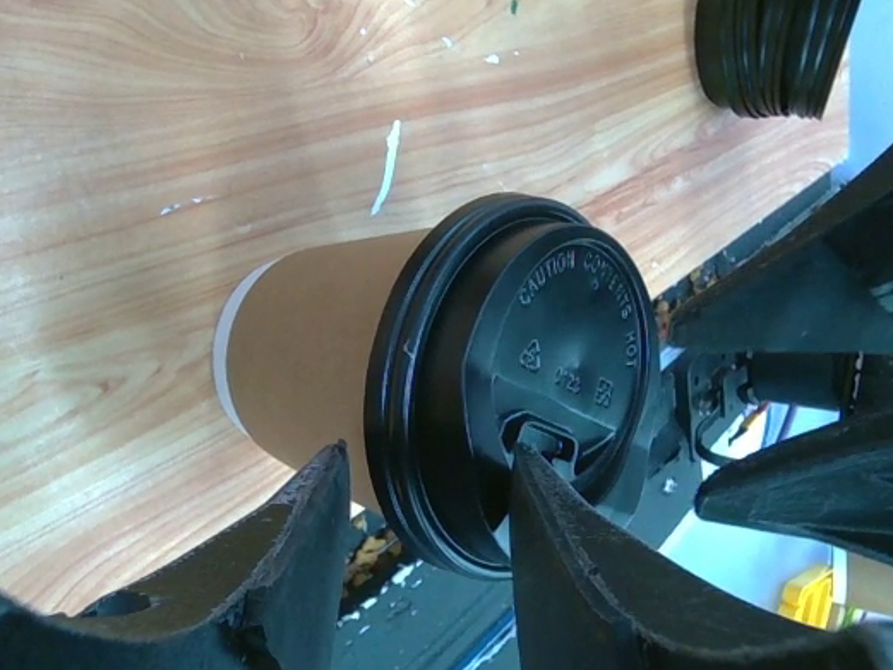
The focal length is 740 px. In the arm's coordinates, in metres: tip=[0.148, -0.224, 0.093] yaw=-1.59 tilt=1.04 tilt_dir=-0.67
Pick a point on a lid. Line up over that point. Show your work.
Lid: pixel (515, 346)
Where the gripper would land: (428, 462)
Error right in the picture ≈ 0.018 m
Error up in the picture ≈ 0.023 m
Picture right, in the arm's axes = (cos(yaw), sin(yaw)) = (cos(-1.59), sin(-1.59)) = (-0.019, -1.000)
Picture up, in the arm's axes = (-sin(yaw), cos(yaw)) = (1.000, -0.019)
Move = error right * picture right + error up * picture up = 0.018 * (-0.019, -1.000) + 0.023 * (1.000, -0.019) = (0.023, -0.018) m
Goal = tip + move = (0.148, -0.224) + (0.023, -0.018) = (0.171, -0.242) m
Length of the move = sqrt(0.023^2 + (-0.018)^2) = 0.029 m
Lined up to begin with (within 0.02 m)? 0.029 >= 0.02, so no
